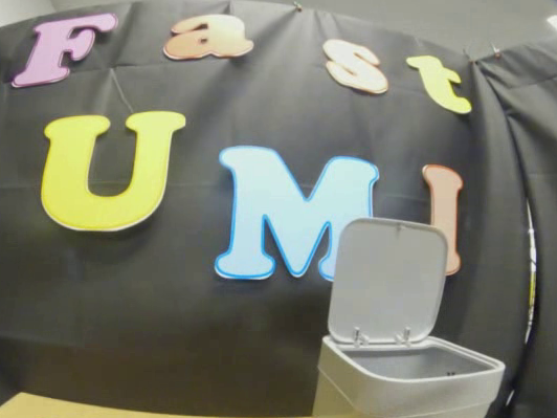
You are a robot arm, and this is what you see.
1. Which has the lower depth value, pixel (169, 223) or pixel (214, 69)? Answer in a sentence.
It's pixel (169, 223).
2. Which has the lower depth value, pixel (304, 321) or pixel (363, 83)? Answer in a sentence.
It's pixel (304, 321).
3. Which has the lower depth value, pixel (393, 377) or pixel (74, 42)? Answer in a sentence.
It's pixel (393, 377).
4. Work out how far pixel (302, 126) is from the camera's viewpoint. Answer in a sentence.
That's 863 millimetres.
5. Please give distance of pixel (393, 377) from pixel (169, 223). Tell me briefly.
Roughly 558 millimetres.
